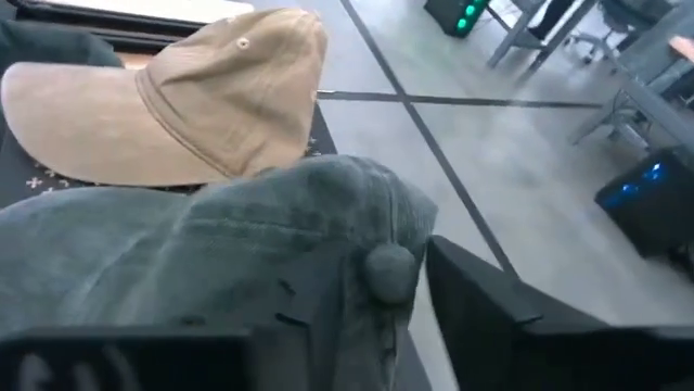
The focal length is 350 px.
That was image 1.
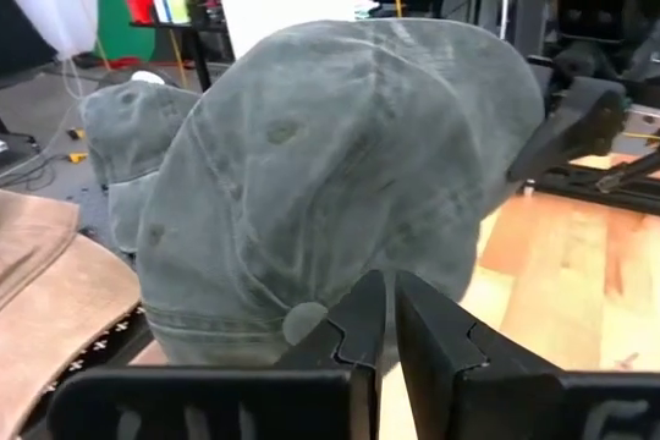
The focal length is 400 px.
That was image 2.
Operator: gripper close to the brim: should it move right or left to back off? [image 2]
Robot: right
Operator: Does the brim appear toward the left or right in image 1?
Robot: left
